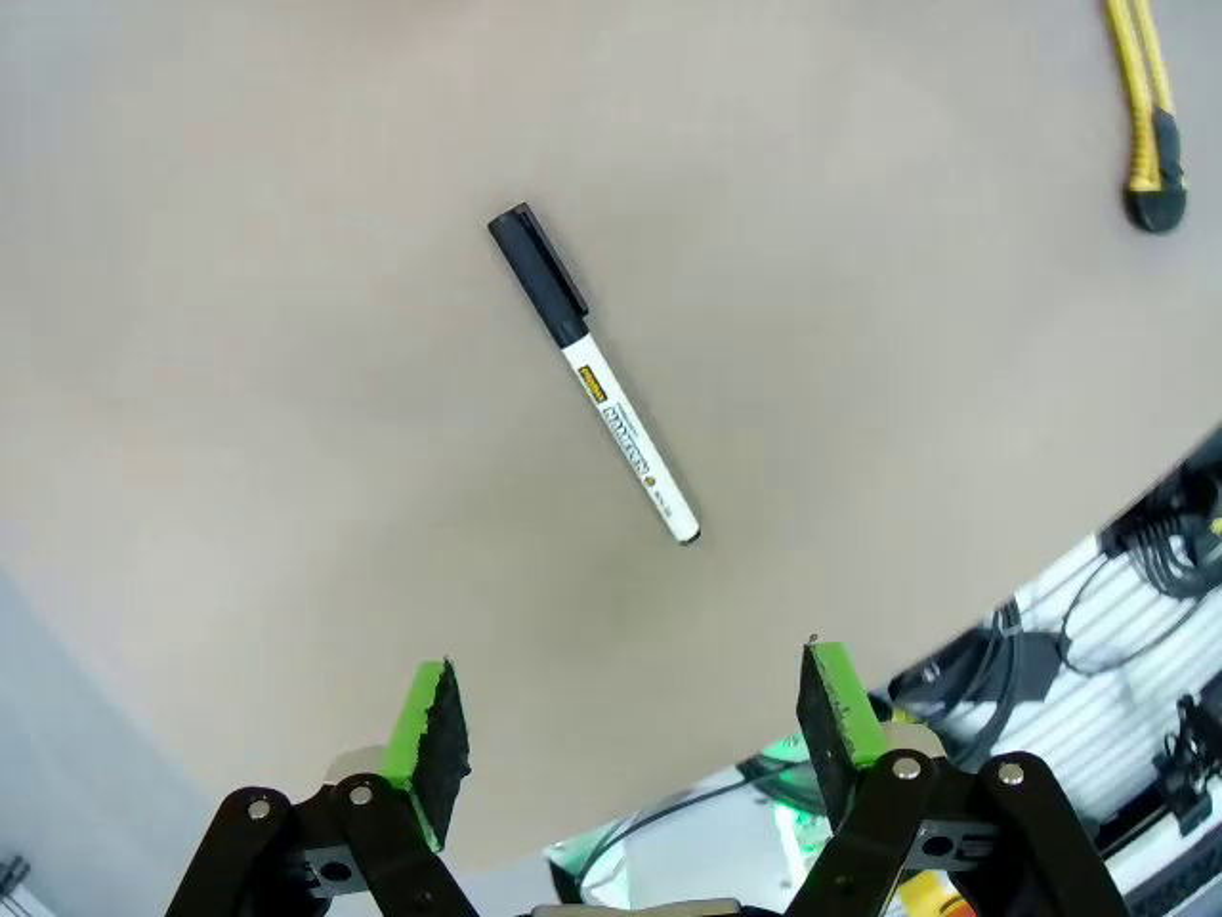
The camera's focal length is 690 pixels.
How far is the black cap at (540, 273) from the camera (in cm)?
24.1
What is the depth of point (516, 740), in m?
0.303
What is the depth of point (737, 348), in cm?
24.4
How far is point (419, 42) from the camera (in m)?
0.208
